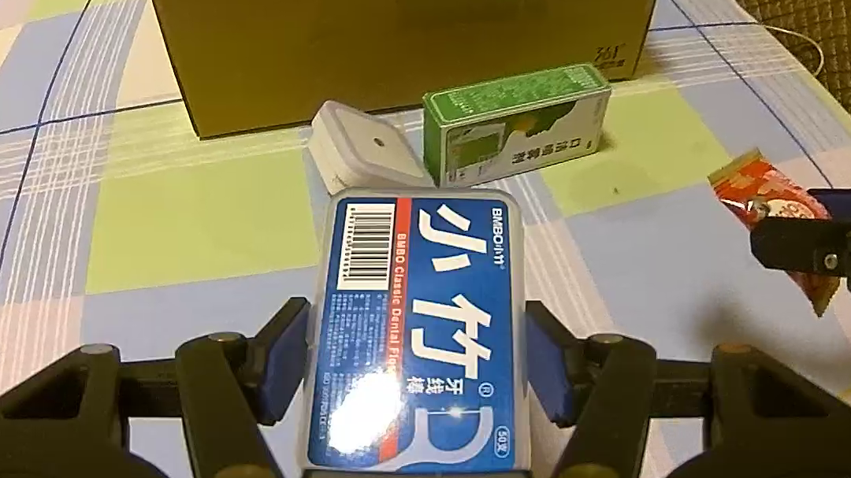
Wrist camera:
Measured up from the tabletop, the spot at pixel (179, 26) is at 95mm.
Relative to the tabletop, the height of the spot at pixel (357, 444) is 149mm.
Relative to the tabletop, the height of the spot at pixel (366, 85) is 26mm.
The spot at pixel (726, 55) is 0mm above the tabletop.
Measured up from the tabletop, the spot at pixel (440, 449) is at 150mm.
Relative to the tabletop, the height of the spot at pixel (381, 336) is 152mm.
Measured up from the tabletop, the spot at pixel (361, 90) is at 22mm.
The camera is 279mm above the tabletop.
